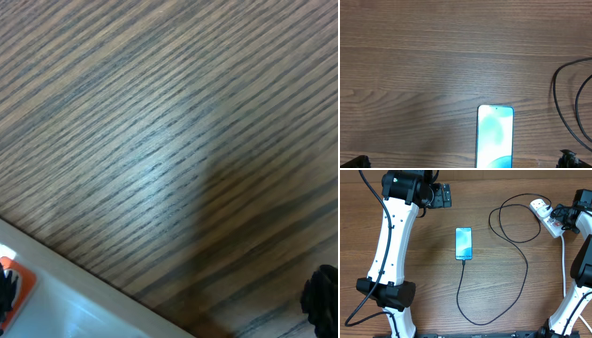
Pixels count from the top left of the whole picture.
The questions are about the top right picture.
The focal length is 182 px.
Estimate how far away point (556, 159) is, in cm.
39.0
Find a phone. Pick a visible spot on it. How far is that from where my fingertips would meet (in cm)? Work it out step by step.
Where the fingertips would meet: at (457, 165), depth: about 9.5 cm
Phone: at (495, 144), depth: about 37.2 cm
Ahead = object depth - fingertip depth = 37.2 - 9.5 = 27.7 cm
Right of the fingertips: about 7.5 cm
Down from the fingertips: about 5.4 cm
Total distance = sqrt(ahead^2 + right^2 + down^2) = sqrt(27.7^2 + 7.5^2 + 5.4^2) = 29.2 cm
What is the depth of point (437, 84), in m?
0.38
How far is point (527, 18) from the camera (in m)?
0.40
